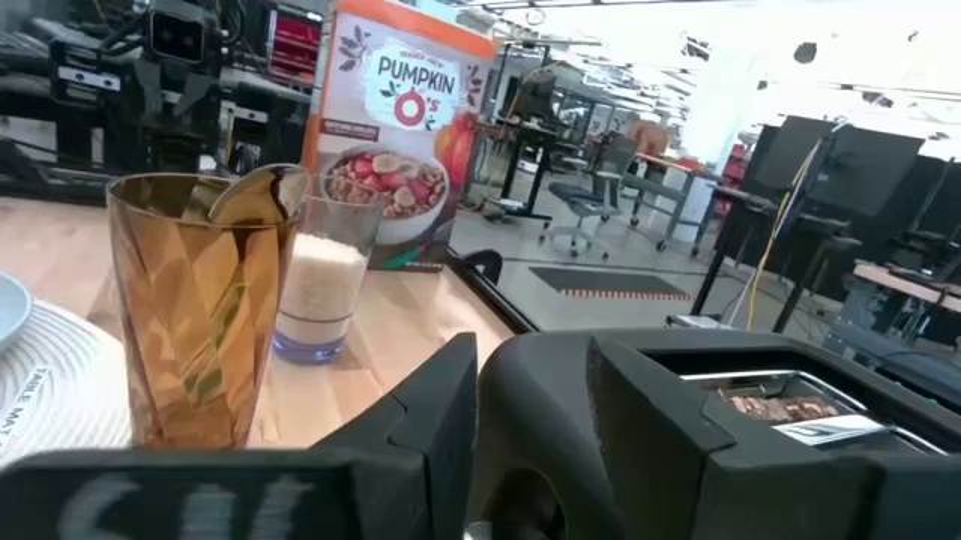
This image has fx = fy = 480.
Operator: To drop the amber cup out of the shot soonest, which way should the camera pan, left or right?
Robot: right
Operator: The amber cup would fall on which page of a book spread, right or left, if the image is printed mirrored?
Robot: right
